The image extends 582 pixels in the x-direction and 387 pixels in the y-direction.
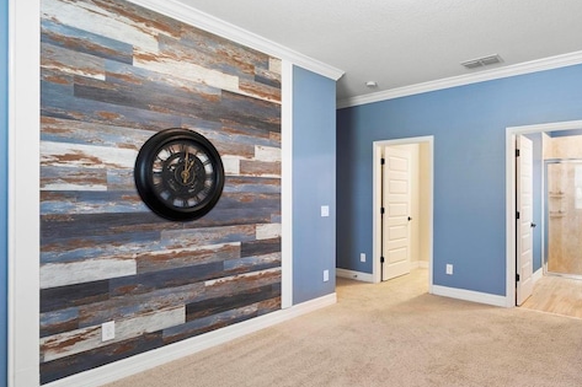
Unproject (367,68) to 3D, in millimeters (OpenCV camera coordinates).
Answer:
(916, -1479, 4507)

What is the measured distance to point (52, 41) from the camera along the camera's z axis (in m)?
2.64

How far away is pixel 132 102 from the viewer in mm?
2979

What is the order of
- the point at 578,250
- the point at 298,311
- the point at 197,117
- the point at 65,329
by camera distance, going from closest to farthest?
1. the point at 65,329
2. the point at 197,117
3. the point at 298,311
4. the point at 578,250

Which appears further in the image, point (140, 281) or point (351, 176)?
point (351, 176)

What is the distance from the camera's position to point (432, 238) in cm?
493

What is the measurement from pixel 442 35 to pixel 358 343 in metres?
2.91

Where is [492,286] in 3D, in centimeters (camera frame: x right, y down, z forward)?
(244, 113, 437)

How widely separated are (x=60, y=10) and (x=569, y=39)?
13.7ft

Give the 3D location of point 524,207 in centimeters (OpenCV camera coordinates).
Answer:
(290, 17, 447)

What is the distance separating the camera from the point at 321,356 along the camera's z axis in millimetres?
3064

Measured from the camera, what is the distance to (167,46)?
3.18 meters

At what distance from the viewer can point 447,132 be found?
4.81 metres

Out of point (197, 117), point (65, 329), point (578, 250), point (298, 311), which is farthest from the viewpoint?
point (578, 250)

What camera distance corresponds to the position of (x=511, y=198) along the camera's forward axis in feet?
13.9

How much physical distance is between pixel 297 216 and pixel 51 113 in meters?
2.33

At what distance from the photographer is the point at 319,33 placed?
3593 mm

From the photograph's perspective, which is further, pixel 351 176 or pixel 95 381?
pixel 351 176

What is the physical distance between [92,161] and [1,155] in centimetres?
48

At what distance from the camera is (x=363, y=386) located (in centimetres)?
255

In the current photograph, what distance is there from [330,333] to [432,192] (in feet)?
8.04

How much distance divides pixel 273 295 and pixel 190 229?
116 cm

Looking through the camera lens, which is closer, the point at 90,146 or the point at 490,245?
the point at 90,146
